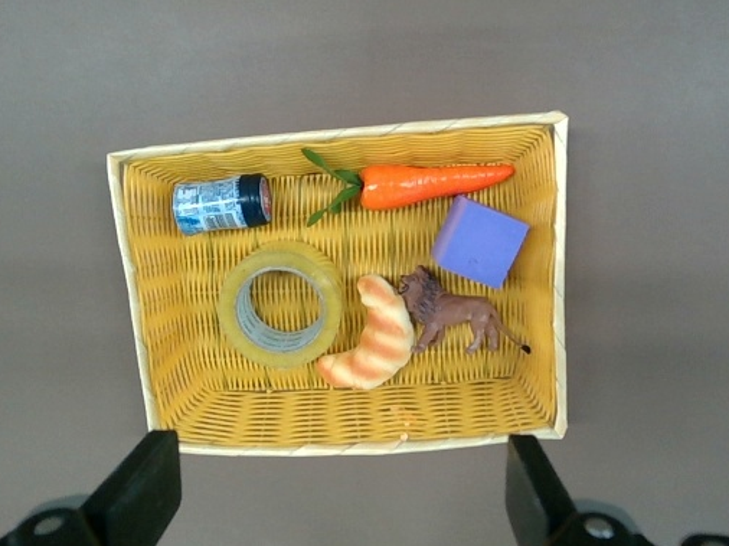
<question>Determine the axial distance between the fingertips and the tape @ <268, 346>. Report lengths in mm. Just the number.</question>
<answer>349</answer>
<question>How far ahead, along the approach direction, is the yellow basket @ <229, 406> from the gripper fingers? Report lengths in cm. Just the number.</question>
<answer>37.5</answer>
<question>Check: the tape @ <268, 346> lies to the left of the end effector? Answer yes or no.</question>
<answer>Yes</answer>
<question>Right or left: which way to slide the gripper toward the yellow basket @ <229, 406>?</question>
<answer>left</answer>
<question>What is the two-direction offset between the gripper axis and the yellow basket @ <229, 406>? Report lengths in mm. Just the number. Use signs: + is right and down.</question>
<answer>[-140, 146]</answer>
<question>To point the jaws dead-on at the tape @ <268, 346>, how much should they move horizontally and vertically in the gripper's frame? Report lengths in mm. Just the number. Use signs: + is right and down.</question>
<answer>[-94, 76]</answer>
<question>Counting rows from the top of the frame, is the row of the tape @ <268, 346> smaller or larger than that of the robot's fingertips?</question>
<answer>Smaller</answer>
